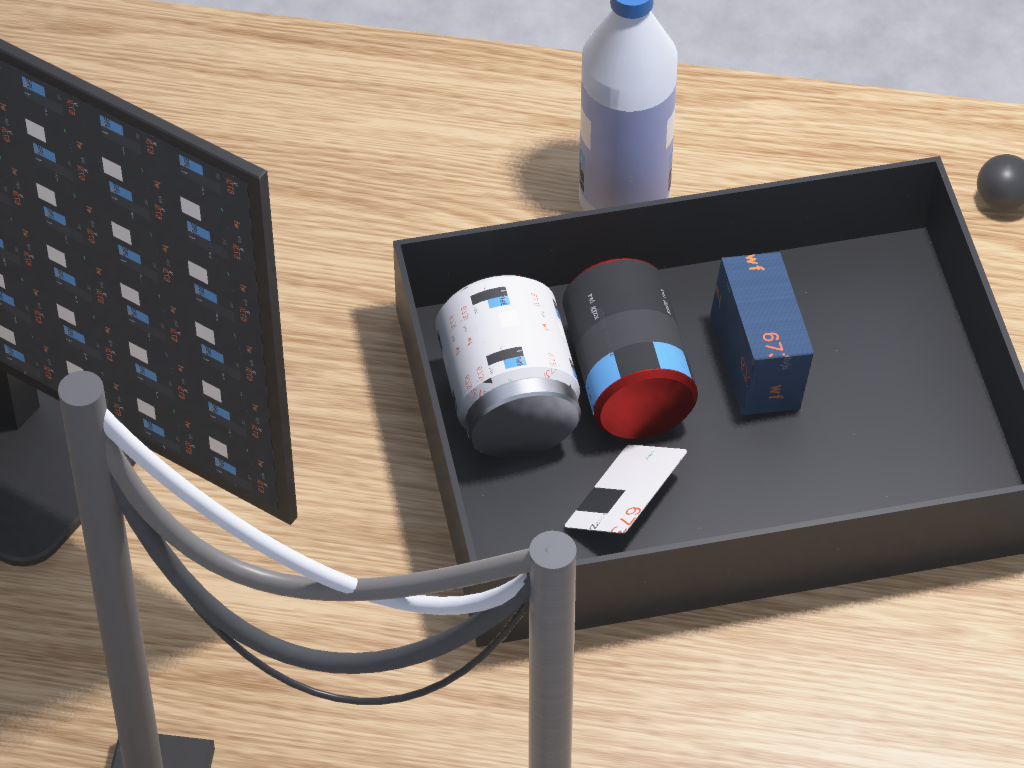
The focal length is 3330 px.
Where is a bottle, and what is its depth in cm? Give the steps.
Location: (627, 109)
Endpoints: (581, 104), (674, 106)
Apparent size = sqrt((674 - 581)^2 + (106 - 104)^2) = 93 px
True size: about 6.6 cm
Depth = focal length * true size / apparent size = 3330 * 6.6 / 93 = 236.3 cm
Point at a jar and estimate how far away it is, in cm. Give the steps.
Location: (509, 366)
Endpoints: (486, 278), (532, 453)
Apparent size = sqrt((532 - 486)^2 + (453 - 278)^2) = 181 px
True size: about 12.5 cm
Depth = focal length * true size / apparent size = 3330 * 12.5 / 181 = 230.0 cm
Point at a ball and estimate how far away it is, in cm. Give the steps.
Location: (1002, 183)
Endpoints: (1000, 155), (1000, 211)
Apparent size = 211 - 155 = 56 px
True size: about 4.1 cm
Depth = focal length * true size / apparent size = 3330 * 4.1 / 56 = 243.8 cm
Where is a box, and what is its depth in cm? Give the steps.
Location: (761, 333)
Endpoints: (737, 256), (785, 410)
Apparent size = sqrt((785 - 737)^2 + (410 - 256)^2) = 161 px
True size: about 11.3 cm
Depth = focal length * true size / apparent size = 3330 * 11.3 / 161 = 233.7 cm
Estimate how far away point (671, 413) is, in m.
2.304
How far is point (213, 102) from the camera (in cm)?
252.9
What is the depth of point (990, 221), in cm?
245.3
